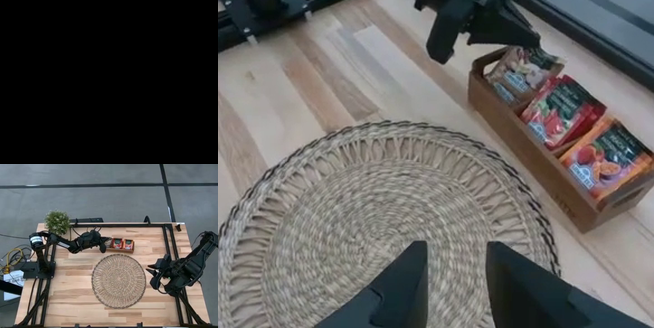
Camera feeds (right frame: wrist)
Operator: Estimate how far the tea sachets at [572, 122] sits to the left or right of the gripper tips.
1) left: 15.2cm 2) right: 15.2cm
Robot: 2)
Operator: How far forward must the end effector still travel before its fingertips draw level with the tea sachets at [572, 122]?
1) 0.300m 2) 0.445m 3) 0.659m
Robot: 1)
